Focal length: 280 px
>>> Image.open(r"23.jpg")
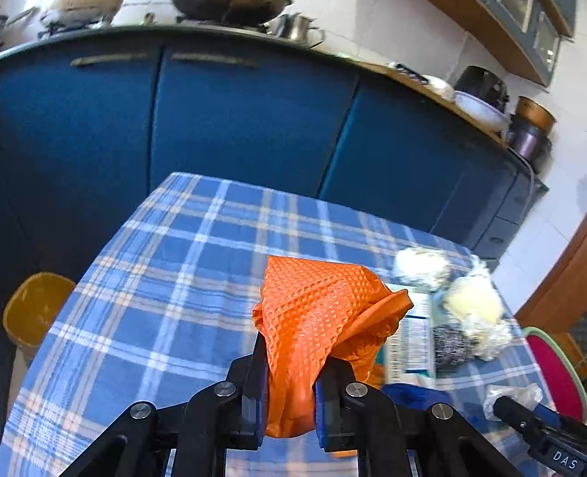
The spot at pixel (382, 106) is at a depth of 549 mm.
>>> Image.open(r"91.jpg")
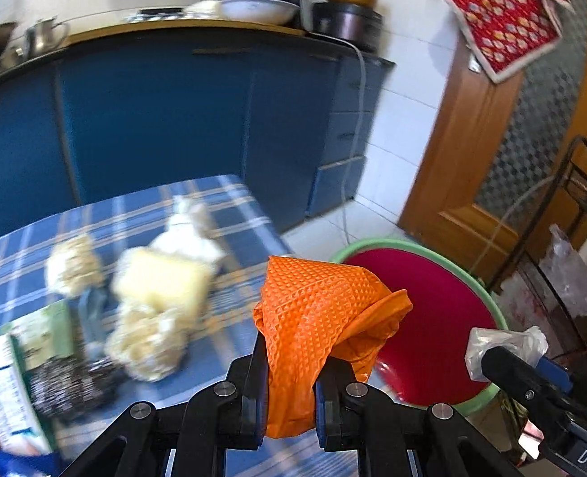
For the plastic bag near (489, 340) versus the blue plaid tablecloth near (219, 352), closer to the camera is the plastic bag.
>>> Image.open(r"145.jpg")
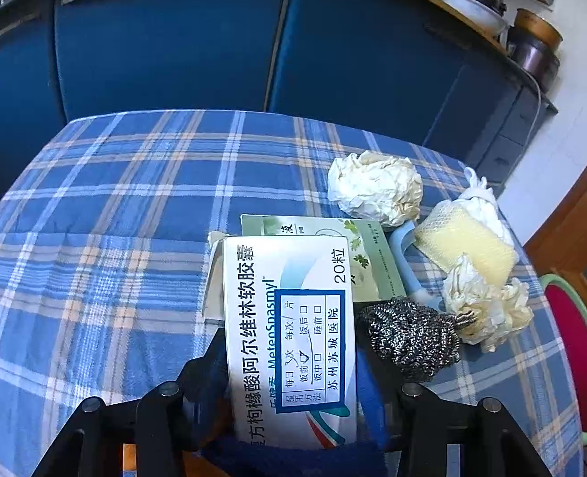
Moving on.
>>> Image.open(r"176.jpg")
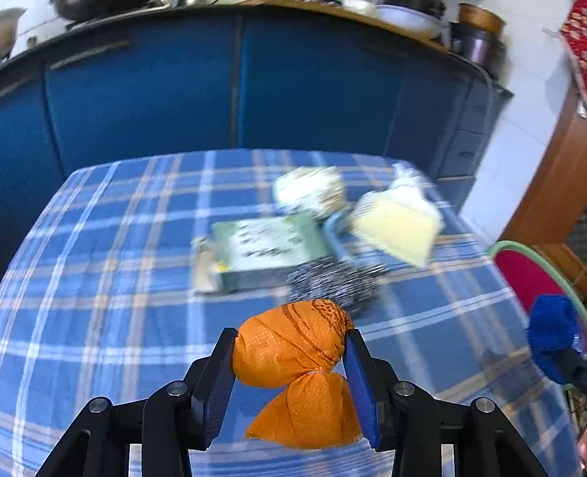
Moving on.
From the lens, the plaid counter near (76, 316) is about 168 mm away.
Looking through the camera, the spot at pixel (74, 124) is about 367 mm away.
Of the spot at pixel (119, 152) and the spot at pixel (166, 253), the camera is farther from the spot at pixel (119, 152).
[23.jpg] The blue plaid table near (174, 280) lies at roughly 236 mm from the camera.
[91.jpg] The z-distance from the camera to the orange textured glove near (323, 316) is 96 mm.
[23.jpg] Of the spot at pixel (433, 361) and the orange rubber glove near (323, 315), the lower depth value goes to the orange rubber glove near (323, 315).
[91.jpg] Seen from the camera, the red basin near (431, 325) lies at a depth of 388 mm.
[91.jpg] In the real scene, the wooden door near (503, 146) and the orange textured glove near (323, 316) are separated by 1195 mm, point to point.
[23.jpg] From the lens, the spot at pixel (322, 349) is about 88 mm away.
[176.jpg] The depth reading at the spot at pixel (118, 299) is 188 mm.
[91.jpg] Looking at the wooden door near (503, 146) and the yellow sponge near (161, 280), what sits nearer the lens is the yellow sponge.
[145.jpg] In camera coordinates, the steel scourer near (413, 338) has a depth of 104 mm.
